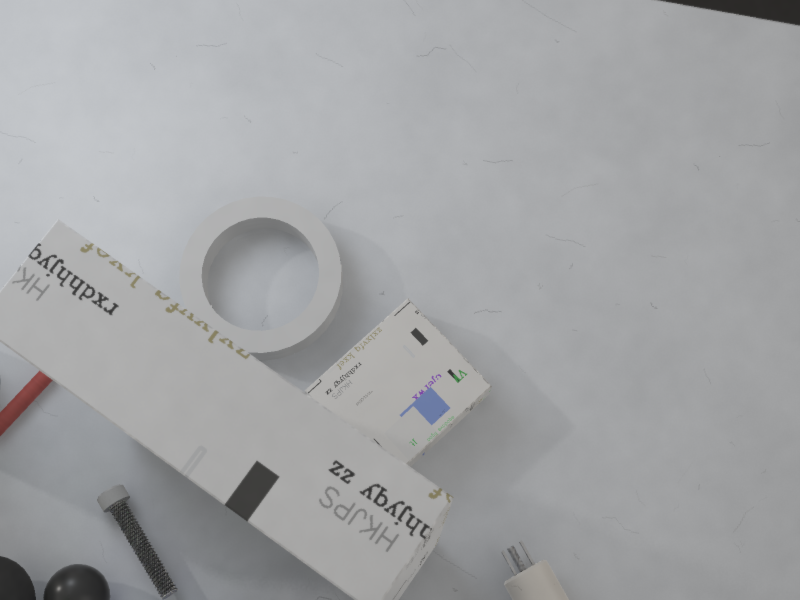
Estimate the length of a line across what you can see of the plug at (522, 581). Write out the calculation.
Actual size ≈ 2.8 cm
Opposite edges: (508, 590), (549, 567)
Size in pixels = √((549 - 508)² + (590 - 567)²) = 47 px
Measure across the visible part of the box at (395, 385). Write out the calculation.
Actual size ≈ 7.9 cm
Opposite edges: (357, 344), (442, 436)
Size in pixels = √((442 - 357)² + (436 - 344)²) = 125 px
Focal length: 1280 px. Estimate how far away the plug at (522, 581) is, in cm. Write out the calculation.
Distance from the camera = focal length × actual size / size in pixels = 1280 × 2.8 / 47 = 76.3 cm
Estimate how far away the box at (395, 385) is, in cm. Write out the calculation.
Distance from the camera = focal length × actual size / size in pixels = 1280 × 7.9 / 125 = 80.9 cm
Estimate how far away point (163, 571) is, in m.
0.80
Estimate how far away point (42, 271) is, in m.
0.54
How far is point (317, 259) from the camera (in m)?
0.83
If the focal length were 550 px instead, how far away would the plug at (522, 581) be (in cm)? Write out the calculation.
Distance from the camera = focal length × actual size / size in pixels = 550 × 2.8 / 47 = 32.8 cm
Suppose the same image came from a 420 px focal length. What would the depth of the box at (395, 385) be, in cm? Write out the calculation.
Distance from the camera = focal length × actual size / size in pixels = 420 × 7.9 / 125 = 26.5 cm
